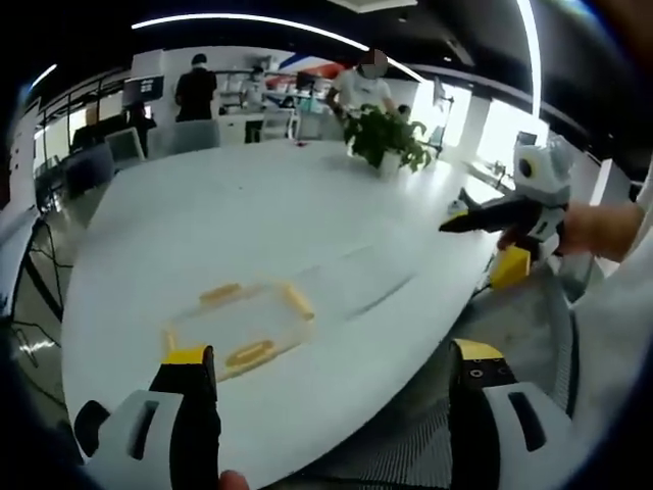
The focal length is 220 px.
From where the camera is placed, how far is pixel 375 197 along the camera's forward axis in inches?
25.97

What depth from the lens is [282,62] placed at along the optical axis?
3691mm

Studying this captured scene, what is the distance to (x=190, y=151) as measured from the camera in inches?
36.66

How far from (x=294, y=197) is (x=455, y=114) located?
5916 millimetres

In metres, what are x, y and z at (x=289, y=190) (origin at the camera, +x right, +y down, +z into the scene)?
(-0.122, -0.155, 0.593)

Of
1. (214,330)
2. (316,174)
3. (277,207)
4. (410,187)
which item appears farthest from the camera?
(410,187)

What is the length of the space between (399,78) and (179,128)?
6.551m

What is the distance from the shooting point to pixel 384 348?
10.19 inches

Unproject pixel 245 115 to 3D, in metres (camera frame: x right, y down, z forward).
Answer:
(-1.152, -1.713, 2.330)

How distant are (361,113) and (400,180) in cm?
33.0

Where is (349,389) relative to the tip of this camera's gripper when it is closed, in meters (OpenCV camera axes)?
(0.022, 0.115, 0.084)

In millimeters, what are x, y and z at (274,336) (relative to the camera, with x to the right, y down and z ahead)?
(-72, 114, 249)

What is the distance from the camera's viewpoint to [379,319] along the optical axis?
0.978 ft

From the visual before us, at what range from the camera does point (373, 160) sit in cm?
81.4

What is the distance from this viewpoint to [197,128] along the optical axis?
0.899m

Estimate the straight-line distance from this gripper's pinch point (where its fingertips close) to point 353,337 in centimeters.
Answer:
16.3

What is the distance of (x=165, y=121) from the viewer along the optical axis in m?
1.734

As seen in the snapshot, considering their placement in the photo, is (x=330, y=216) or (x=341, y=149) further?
(x=341, y=149)

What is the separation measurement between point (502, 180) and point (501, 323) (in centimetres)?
351.2

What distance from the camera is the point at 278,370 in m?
0.214

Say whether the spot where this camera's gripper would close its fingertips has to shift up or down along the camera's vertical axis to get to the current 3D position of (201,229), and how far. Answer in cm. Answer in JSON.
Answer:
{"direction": "up", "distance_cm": 8.4}

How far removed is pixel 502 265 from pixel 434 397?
18.3 centimetres

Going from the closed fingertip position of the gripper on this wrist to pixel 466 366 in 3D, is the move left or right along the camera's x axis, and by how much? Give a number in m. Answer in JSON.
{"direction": "right", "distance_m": 0.063}

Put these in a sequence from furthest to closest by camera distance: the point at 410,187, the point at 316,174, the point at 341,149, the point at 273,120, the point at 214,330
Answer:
the point at 273,120, the point at 341,149, the point at 410,187, the point at 316,174, the point at 214,330

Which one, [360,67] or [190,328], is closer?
[190,328]

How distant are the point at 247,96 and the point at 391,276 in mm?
4840

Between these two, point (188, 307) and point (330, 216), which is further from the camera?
point (330, 216)
